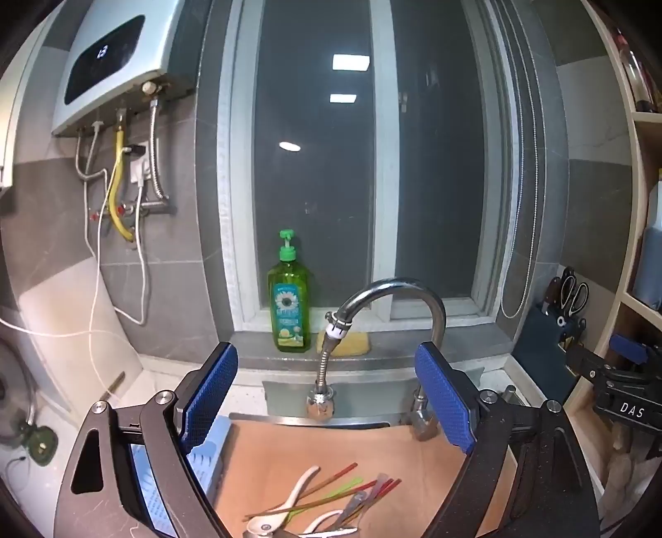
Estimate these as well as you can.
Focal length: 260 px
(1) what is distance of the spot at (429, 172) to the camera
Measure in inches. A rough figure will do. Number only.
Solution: 22
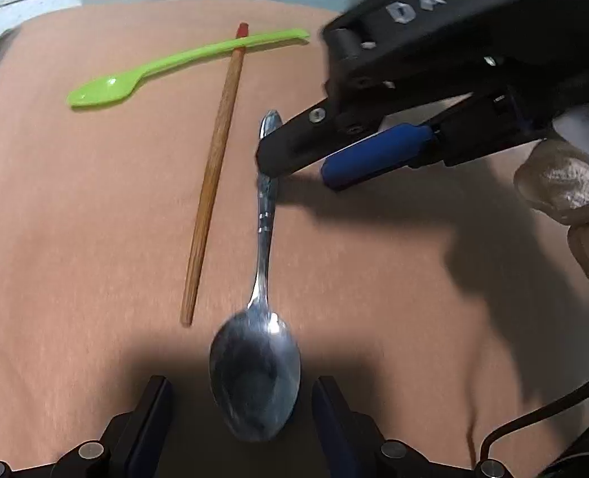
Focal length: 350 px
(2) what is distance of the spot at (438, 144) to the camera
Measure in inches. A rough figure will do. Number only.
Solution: 6
